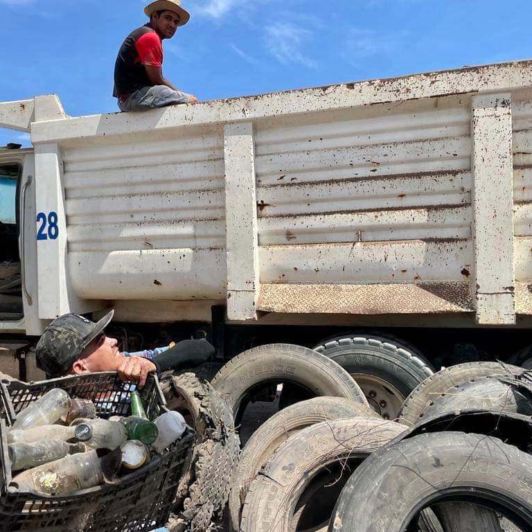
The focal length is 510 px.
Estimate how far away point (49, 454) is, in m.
1.97
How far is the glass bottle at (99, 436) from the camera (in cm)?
209.4
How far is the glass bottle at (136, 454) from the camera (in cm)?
199.4
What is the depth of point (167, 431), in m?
2.10
